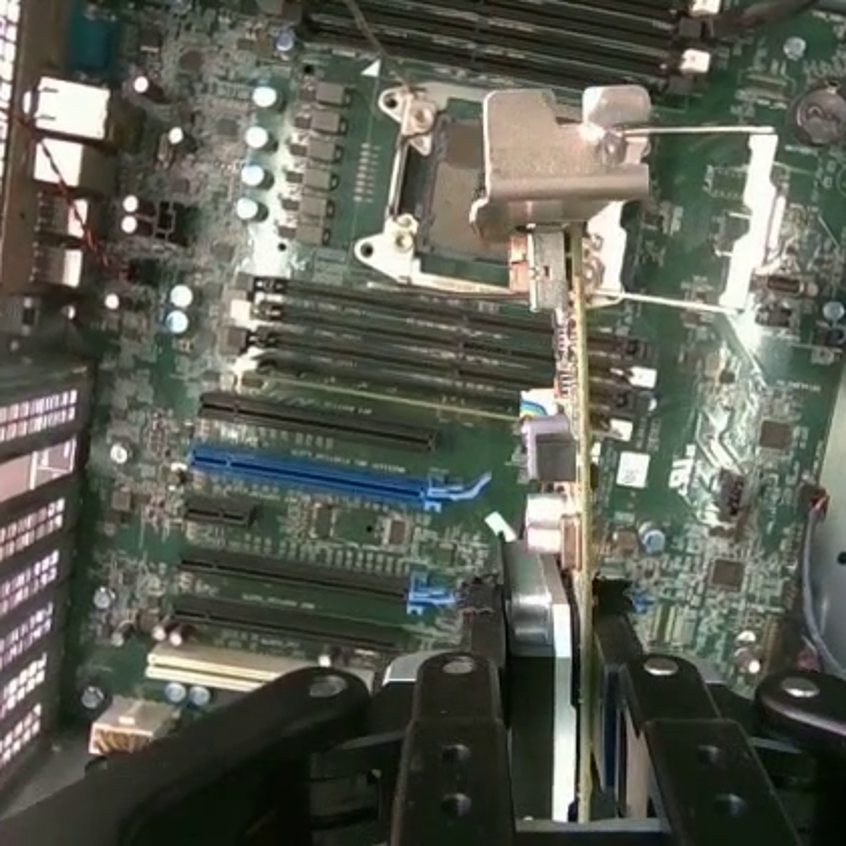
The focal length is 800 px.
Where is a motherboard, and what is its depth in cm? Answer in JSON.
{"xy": [331, 357], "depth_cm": 30.1}
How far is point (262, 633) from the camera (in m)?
0.310
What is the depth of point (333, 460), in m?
0.307
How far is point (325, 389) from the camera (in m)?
0.302
